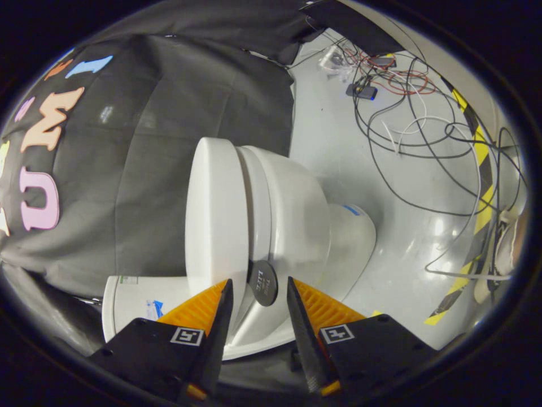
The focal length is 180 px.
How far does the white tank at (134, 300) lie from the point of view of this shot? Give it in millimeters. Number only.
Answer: 316
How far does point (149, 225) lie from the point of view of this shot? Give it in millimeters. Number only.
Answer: 577
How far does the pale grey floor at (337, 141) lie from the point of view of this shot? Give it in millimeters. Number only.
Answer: 568
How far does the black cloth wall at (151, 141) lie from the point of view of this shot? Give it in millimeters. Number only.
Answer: 550
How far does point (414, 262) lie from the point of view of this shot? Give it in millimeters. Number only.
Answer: 301
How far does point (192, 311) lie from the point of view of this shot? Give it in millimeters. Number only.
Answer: 84
